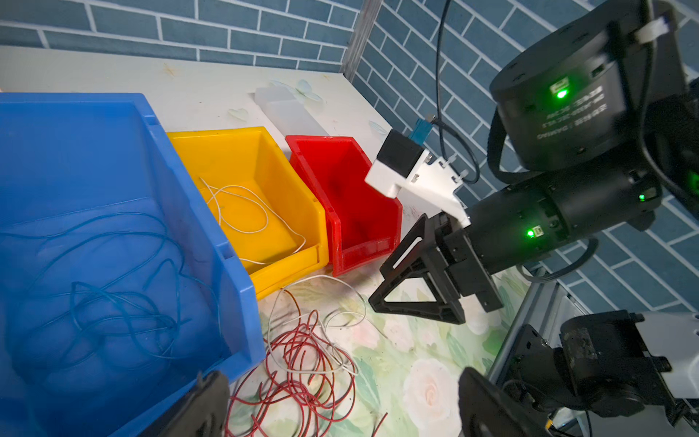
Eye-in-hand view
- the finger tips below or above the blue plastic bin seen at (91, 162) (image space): below
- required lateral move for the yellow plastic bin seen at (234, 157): left
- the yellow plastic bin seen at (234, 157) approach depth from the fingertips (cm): 25.2
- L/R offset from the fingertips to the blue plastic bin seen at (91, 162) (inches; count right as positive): -8.9
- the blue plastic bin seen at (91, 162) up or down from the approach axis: up
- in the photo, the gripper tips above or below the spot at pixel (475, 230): below
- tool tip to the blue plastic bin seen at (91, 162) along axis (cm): 16.3
